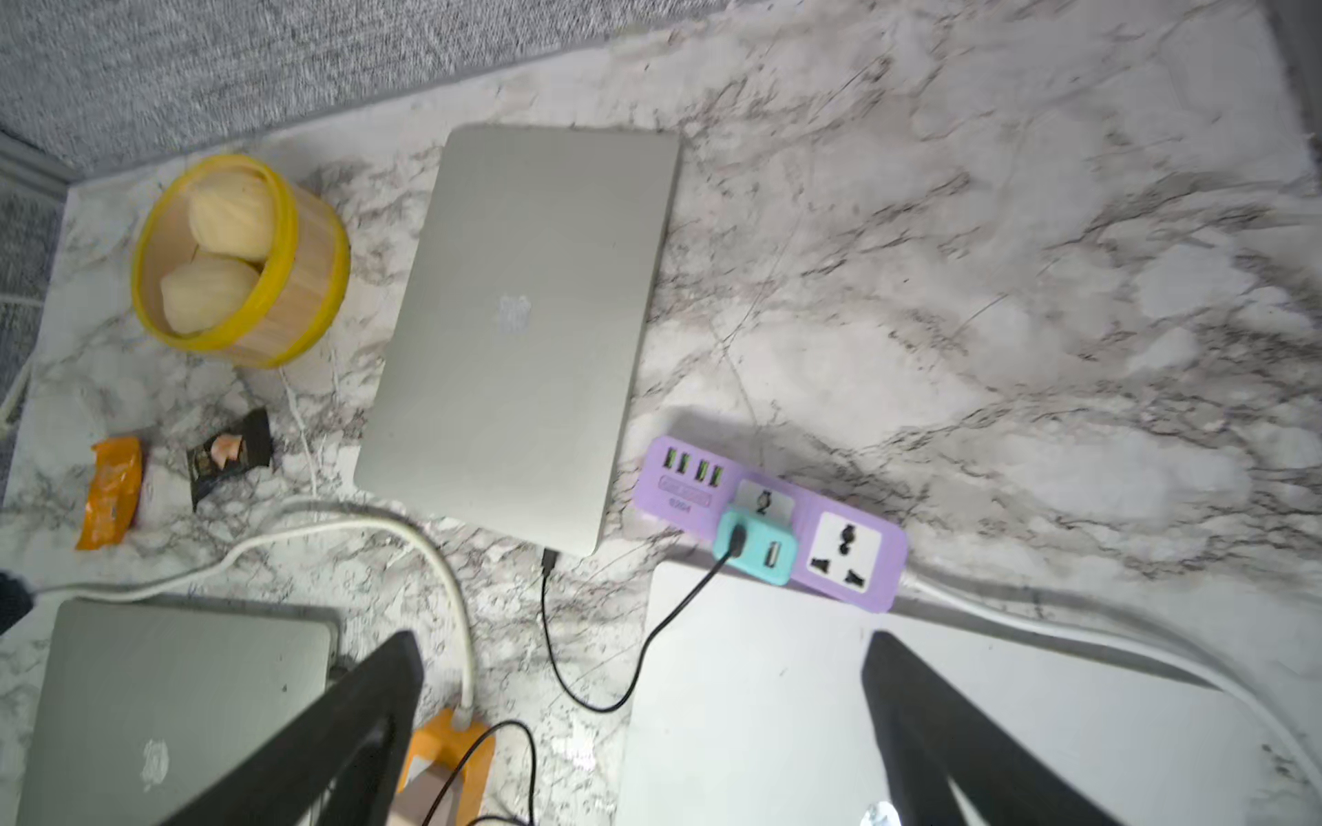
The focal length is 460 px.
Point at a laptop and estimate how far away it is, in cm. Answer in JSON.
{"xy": [511, 354], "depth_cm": 36.0}
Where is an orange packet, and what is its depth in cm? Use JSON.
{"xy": [117, 483], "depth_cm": 41.7}
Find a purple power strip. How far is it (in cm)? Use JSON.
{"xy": [690, 483], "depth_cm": 29.3}
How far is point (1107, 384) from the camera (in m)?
0.280
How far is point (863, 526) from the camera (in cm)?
26.7
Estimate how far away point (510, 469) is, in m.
0.342
